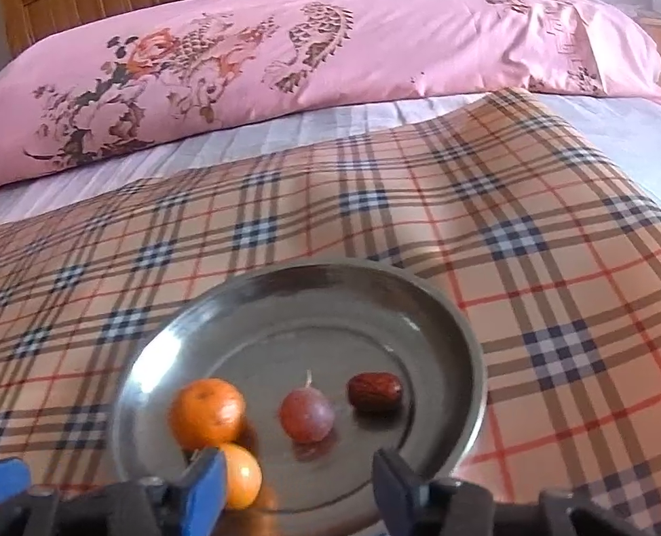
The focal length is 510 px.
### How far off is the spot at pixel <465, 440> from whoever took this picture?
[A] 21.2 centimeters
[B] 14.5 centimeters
[A]

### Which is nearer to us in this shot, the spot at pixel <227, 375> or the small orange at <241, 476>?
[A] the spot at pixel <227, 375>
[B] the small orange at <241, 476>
[B]

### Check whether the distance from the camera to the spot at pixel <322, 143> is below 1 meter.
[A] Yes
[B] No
[A]

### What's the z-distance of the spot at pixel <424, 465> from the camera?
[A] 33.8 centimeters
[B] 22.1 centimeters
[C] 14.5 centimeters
[B]

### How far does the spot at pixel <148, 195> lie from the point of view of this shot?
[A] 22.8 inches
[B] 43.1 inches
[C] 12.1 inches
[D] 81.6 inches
[A]

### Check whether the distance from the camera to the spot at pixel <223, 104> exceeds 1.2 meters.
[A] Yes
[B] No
[B]

